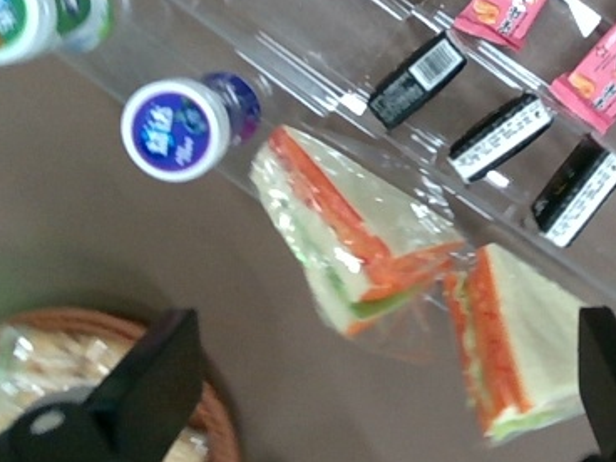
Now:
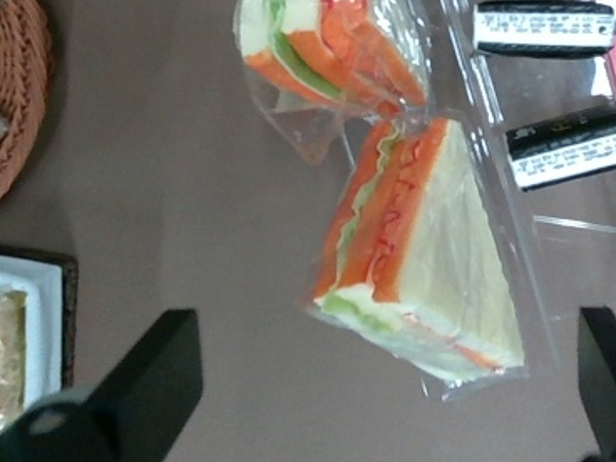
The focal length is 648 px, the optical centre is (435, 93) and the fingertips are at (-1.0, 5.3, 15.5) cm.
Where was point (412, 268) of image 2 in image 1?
[529, 376]
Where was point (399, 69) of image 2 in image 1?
[434, 249]
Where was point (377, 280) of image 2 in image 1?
[513, 399]
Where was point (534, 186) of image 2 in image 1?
[572, 239]
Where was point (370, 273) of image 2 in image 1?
[507, 397]
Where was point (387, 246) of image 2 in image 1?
[505, 370]
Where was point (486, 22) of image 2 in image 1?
[462, 163]
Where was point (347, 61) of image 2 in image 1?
[400, 280]
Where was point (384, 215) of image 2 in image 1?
[489, 347]
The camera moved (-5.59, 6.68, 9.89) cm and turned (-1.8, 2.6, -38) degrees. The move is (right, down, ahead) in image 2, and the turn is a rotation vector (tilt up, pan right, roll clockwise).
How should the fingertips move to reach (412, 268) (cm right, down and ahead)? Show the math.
Match in image 1: (529, 376)
Lens distortion: small
With the camera's turn undone = (529, 376) rotated by (1.8, -2.6, 38) degrees = (315, 342)
Parallax in x = 315 - 412 = -97 px
Pixels from centre = 315 - 435 = -120 px
Depth = (focal length · move right - pixels from centre · move ahead) / parallax = (648 · (-5.59) - (-120) · 9.89) / (-97) = (-3622.32 - (-1186.8)) / (-97) = -2435.52 / (-97) = 25.1 cm
Right of the camera = (x - centre x) · depth / focal length = (412 - 435) · 25.1 / 648 = -0.9 cm
Down from the camera = (y - centre y) · depth / focal length = (268 - 93) · 25.1 / 648 = 6.8 cm
From the fingertips = (right, down, depth) - fingertips = (-0.9, 6.8, 25.1) - (-1.0, 5.3, 15.5) = (0.1, 1.5, 9.6) cm
Would the fingertips close on that exact spot? no
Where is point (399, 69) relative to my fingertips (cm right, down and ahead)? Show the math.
Match in image 1: (434, 249)
Lens distortion: small
With the camera's turn undone = (434, 249) rotated by (1.8, -2.6, 38) degrees = (318, 187)
Parallax in y = 187 - 69 = 118 px
Pixels from centre = 187 - 93 = 94 px
Depth = (focal length · move down - pixels from centre · move ahead) / parallax = (648 · 6.68 - 94 · 9.89) / 118 = (4328.64 - 929.66) / 118 = 3398.98 / 118 = 28.8 cm
Right of the camera = (x - centre x) · depth / focal length = (399 - 435) · 28.8 / 648 = -1.6 cm
Down from the camera = (y - centre y) · depth / focal length = (69 - 93) · 28.8 / 648 = -1.1 cm
From the fingertips = (right, down, depth) - fingertips = (-1.6, -1.1, 28.8) - (-1.0, 5.3, 15.5) = (-0.6, -6.4, 13.3) cm
Would the fingertips close on that exact spot? no
